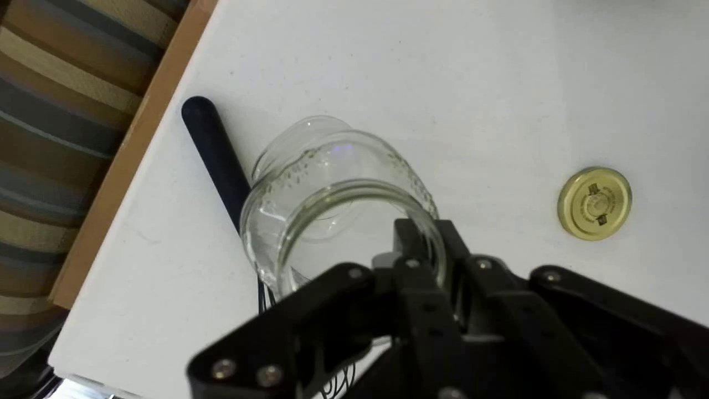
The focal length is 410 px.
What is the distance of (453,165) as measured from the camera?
337 millimetres

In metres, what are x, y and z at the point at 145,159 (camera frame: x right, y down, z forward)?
(-0.154, -0.031, 0.300)

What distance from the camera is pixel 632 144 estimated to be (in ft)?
1.174

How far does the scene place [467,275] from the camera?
128 mm

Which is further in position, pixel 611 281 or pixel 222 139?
pixel 611 281

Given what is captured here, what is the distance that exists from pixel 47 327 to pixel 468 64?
45.0 centimetres

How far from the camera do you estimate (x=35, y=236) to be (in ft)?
1.115

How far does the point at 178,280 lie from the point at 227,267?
0.126ft

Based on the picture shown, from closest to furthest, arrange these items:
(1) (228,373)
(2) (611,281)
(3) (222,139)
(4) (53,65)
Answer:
1. (1) (228,373)
2. (3) (222,139)
3. (4) (53,65)
4. (2) (611,281)

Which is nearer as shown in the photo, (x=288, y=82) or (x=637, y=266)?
(x=288, y=82)

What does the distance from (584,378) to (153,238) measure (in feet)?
1.009

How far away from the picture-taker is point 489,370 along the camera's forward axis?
86 millimetres

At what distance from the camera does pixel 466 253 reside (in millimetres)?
138

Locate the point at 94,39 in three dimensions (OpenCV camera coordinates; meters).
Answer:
(-0.204, -0.127, 0.318)

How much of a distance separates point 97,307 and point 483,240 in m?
0.318

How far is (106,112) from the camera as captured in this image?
1.097 ft

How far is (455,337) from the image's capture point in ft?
0.288
